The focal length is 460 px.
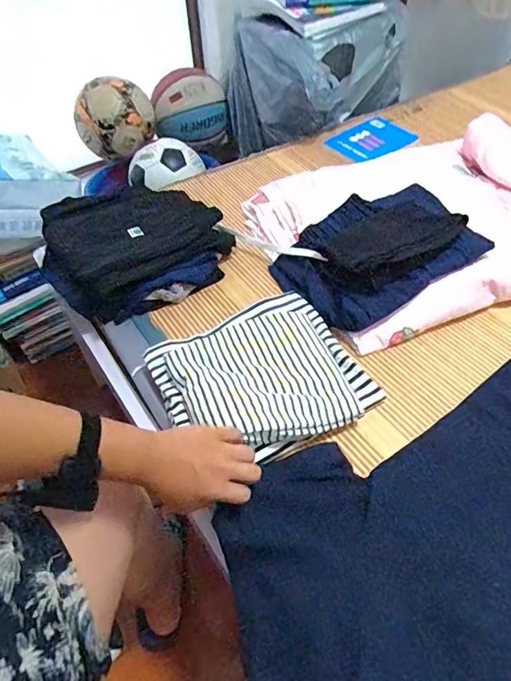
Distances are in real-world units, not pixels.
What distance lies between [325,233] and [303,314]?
0.182m

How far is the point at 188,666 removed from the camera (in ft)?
2.686

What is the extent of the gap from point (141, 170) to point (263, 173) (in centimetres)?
30.1

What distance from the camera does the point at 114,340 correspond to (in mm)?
764

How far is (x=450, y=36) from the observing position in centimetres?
166.4

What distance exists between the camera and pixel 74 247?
31.32 inches

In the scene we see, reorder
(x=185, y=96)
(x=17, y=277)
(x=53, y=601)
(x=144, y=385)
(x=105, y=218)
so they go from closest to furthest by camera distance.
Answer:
1. (x=53, y=601)
2. (x=144, y=385)
3. (x=105, y=218)
4. (x=17, y=277)
5. (x=185, y=96)

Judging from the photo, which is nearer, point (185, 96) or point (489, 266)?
point (489, 266)

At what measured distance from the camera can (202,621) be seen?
33.04 inches

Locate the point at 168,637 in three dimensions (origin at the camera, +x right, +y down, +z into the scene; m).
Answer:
(-0.155, 0.532, 0.829)

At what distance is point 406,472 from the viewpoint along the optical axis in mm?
570

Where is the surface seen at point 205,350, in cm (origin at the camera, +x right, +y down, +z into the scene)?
(-7.3, 1.5, 68.1)

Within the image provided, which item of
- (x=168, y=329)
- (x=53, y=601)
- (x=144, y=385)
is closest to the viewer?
(x=53, y=601)

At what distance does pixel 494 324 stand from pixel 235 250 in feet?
1.501

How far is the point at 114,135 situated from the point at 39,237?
337 mm

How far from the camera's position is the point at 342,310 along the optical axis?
71.5 cm

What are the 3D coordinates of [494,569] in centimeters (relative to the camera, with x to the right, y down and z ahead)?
(26.0, 24.8, 50.3)

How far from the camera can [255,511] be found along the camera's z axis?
54.0 centimetres

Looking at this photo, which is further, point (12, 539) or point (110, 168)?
point (110, 168)

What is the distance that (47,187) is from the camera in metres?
1.015

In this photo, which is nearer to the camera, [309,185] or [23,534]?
[23,534]

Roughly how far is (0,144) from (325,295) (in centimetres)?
92.3

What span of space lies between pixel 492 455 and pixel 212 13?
145.7 centimetres
